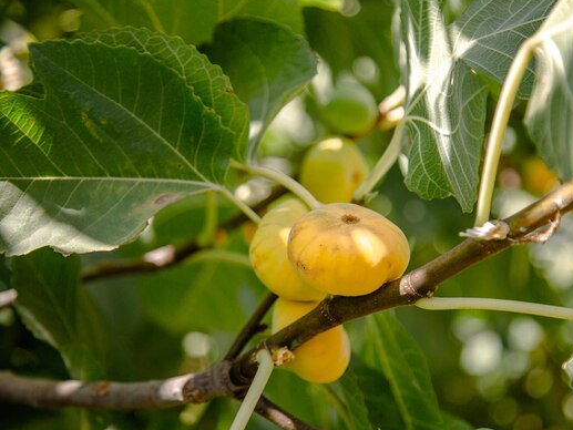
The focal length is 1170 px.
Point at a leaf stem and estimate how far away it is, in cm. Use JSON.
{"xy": [528, 308], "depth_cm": 43.3}
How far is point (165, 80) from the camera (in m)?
0.509
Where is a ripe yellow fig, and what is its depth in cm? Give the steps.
Location: (347, 249)
Edges: (289, 242), (409, 257)
Size in the image = √((409 - 289)² + (257 - 242)²) = 121 px
True size ≈ 4.5 cm
Depth = focal length × true size / size in the image = 1170 × 4.5 / 121 = 43.5 cm
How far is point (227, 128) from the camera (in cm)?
52.8
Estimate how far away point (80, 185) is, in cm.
49.8
